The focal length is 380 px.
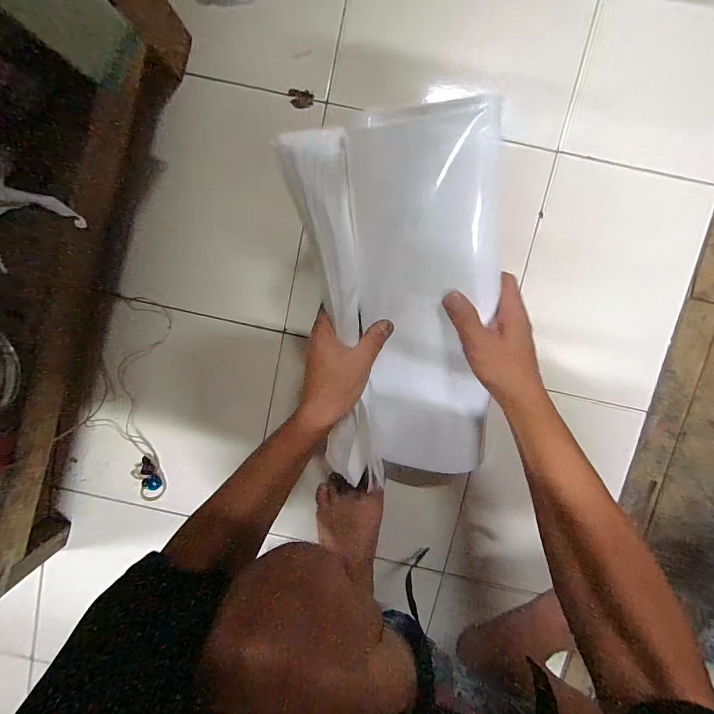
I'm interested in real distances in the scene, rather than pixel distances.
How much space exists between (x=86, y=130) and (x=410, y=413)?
48.4 centimetres

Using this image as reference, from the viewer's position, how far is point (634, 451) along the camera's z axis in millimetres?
516

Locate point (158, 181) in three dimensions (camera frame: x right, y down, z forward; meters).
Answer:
(-0.272, -0.241, 0.522)

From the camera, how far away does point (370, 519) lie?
51.9cm

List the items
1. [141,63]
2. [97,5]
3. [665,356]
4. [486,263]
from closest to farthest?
[486,263] → [97,5] → [141,63] → [665,356]

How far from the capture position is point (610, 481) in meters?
0.531

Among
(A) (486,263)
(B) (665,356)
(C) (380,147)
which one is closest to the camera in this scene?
(C) (380,147)

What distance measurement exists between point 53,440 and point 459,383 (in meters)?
0.487

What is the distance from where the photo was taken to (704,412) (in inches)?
19.62

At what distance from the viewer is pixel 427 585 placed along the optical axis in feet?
1.847

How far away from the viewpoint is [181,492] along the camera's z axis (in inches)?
21.67

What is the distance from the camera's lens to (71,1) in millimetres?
368

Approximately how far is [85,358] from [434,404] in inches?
17.26

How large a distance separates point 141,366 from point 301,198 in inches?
14.40

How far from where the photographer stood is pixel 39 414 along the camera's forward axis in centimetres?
44.0

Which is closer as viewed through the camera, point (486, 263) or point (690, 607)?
point (486, 263)

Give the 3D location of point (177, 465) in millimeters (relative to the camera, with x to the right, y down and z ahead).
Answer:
(-260, 157, 551)

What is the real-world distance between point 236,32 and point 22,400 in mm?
530

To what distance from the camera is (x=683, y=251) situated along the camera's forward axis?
48.0 cm

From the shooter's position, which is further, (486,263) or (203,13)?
(203,13)

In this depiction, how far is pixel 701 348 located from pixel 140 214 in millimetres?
757

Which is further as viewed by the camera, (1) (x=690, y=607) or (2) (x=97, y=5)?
(1) (x=690, y=607)

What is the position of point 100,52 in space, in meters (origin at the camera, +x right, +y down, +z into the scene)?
(-0.275, -0.327, 0.410)
